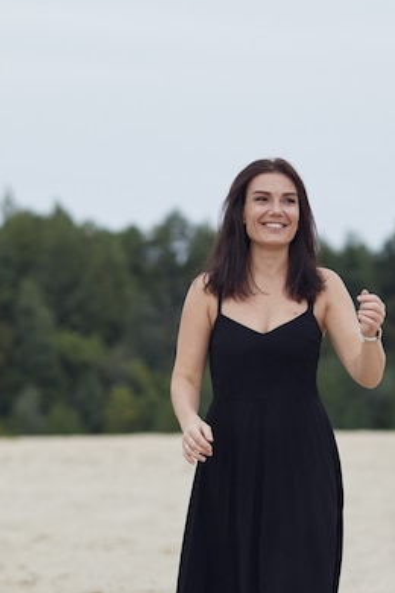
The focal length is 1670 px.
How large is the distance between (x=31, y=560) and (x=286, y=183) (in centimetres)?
643

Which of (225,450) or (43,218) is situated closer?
(225,450)

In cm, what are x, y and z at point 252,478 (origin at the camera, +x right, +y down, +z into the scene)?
(18, 60, 552)

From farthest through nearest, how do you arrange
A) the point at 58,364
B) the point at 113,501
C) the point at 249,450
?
the point at 58,364, the point at 113,501, the point at 249,450

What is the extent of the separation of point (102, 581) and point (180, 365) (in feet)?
16.8

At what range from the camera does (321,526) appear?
215 inches

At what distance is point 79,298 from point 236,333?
226 ft

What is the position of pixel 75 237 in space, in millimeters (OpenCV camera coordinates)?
(-5498, -2626, 75331)

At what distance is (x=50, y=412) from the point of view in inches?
2569

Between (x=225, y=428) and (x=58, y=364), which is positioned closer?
(x=225, y=428)

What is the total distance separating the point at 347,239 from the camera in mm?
75641

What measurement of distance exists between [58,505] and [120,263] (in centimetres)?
6067

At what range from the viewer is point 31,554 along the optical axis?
11891 millimetres

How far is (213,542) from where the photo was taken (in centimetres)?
560

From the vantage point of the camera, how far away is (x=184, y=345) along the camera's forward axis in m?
5.70

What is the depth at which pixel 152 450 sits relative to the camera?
73.3 feet

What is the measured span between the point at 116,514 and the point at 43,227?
6203 centimetres

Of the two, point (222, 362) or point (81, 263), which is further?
point (81, 263)

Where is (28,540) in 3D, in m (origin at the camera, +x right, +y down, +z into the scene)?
(-1.29, 1.86, 12.70)

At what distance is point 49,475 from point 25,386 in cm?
5032

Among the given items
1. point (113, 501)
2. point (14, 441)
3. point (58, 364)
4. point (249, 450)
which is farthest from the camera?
point (58, 364)

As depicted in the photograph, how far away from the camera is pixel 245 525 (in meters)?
5.49

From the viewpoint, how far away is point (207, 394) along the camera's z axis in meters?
51.8
